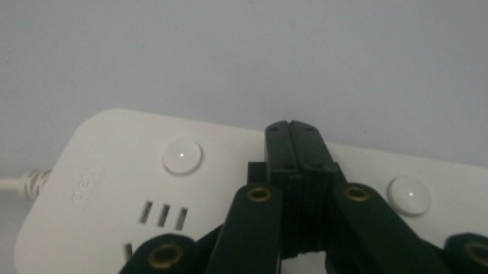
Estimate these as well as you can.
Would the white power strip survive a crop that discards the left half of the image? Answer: No
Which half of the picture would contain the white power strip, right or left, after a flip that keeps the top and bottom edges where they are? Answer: Right
